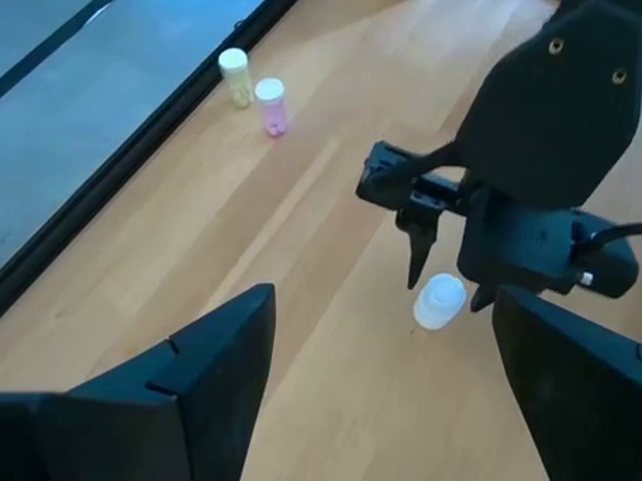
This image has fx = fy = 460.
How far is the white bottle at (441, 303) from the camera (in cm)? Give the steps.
Physical size ~ 3.5 cm
Opposite edges: (420, 289), (457, 314)
Apparent size = sqrt((457 - 420)**2 + (314 - 289)**2) = 45 px
Depth = focal length * physical size / apparent size = 460 * 3.5 / 45 = 35.8 cm
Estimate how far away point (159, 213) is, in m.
0.446
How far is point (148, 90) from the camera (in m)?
1.627
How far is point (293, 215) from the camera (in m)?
0.448
